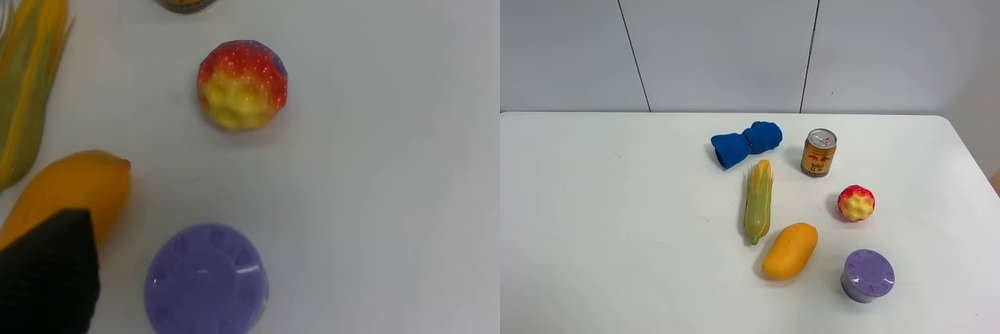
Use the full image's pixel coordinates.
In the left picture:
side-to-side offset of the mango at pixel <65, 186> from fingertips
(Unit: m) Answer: left: 0.155 m
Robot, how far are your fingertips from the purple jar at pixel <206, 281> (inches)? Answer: 9.0 in
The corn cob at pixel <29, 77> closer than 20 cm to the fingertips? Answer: no
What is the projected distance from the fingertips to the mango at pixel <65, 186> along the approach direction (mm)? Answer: 225 mm
